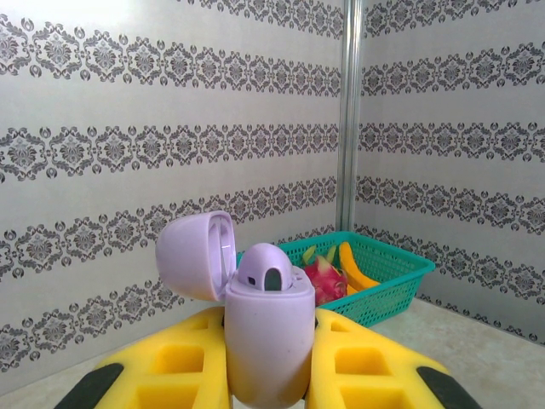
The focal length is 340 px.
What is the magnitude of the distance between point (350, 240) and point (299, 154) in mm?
245

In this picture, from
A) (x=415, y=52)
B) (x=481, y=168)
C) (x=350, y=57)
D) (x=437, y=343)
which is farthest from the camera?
(x=350, y=57)

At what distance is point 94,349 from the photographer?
55.2 cm

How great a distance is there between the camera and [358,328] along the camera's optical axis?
0.262 ft

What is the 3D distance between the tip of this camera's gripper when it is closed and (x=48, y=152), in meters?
0.492

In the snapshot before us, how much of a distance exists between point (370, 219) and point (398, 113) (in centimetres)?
27.4

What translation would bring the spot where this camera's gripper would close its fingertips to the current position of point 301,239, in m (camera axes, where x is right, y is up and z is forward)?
(0.088, -0.046, 0.757)

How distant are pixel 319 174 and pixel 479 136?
0.351 metres

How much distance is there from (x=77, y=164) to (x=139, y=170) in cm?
9.3

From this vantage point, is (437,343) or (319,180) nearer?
(437,343)

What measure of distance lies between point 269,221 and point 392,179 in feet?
1.048

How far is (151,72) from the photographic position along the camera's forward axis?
0.538m

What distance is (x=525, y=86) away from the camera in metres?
0.588

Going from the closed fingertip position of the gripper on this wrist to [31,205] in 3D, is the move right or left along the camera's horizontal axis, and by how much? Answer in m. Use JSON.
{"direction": "left", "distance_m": 0.328}

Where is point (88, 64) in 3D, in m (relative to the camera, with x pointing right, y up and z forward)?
(-0.256, 0.206, 0.477)

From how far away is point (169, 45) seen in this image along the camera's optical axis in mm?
549

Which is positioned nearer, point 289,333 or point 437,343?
point 289,333

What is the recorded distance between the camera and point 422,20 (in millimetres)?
698

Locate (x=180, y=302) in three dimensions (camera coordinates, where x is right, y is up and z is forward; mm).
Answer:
(-166, -185, 647)

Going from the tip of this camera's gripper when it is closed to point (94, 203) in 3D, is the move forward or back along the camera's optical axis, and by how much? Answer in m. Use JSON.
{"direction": "forward", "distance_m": 0.421}

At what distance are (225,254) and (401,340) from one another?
1.967 ft

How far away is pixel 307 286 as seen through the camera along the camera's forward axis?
7.3cm

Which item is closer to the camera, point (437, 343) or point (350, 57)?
point (437, 343)

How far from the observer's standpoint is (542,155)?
587 millimetres

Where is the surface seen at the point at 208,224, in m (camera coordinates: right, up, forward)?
(-0.013, -0.004, 0.076)

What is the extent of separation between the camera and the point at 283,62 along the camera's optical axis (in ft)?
2.344

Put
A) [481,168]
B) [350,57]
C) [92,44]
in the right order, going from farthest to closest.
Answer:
[350,57] → [481,168] → [92,44]
